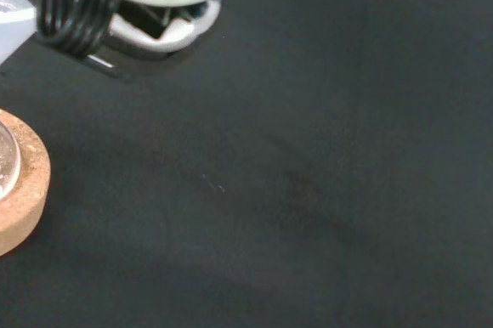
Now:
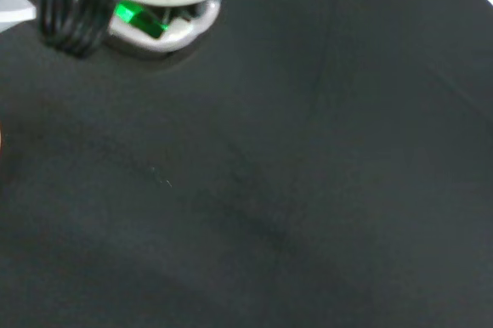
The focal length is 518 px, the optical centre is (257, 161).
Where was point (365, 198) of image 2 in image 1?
[431, 178]
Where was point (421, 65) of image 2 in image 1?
[469, 35]
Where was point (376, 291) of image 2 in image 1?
[459, 274]
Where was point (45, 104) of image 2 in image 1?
[90, 128]
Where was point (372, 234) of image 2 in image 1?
[445, 215]
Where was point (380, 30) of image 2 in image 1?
[419, 7]
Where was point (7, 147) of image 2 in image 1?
[59, 172]
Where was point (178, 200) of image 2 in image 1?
[234, 204]
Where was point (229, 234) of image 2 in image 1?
[291, 232]
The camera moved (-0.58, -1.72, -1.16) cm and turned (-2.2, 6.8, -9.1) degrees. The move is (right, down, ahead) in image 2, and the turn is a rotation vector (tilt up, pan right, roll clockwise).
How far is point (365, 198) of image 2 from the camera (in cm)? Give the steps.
Match in image 1: (431, 178)
Lens distortion: small
Without the rotation = (431, 178) rotated by (2.2, -6.8, 9.1) degrees = (362, 180)
Shift in y = 180 - 198 = -18 px
Pixels from centre = 180 - 161 = 19 px
Depth = (focal length · move down - pixels from centre · move ahead) / shift = (518 · (-1.72) - 19 · (-1.16)) / (-18) = (-890.96 - (-22.04)) / (-18) = -868.92 / (-18) = 48.3 cm
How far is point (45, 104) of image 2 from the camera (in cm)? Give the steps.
Match in image 1: (90, 128)
Lens distortion: small
Without the rotation = (90, 128) rotated by (2.2, -6.8, 9.1) degrees = (28, 74)
Shift in y = 74 - 104 = -30 px
Pixels from centre = 74 - 161 = -87 px
Depth = (focal length · move down - pixels from centre · move ahead) / shift = (518 · (-1.72) - (-87) · (-1.16)) / (-30) = (-890.96 - 100.92) / (-30) = -991.88 / (-30) = 33.1 cm
